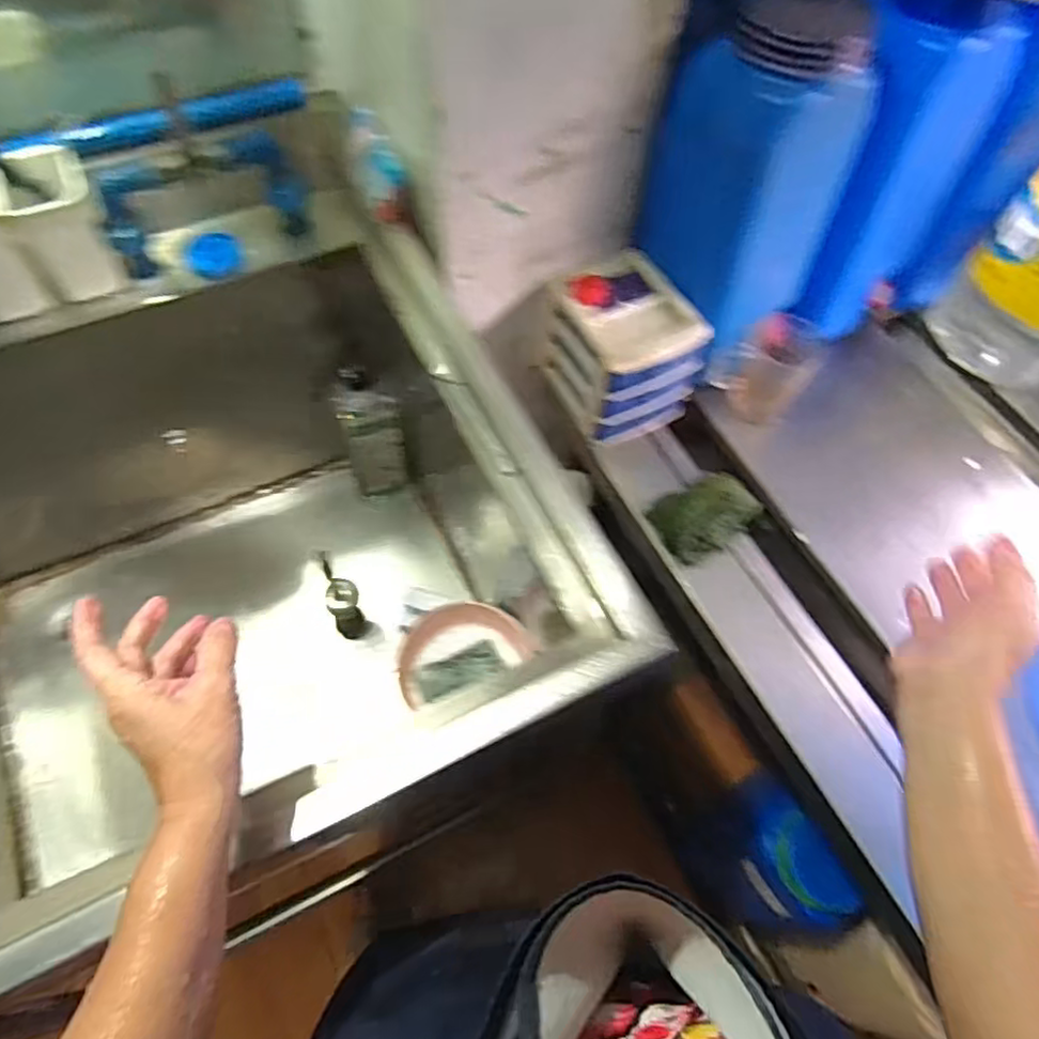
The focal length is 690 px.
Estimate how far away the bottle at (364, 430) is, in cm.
94.2
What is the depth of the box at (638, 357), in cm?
88.2
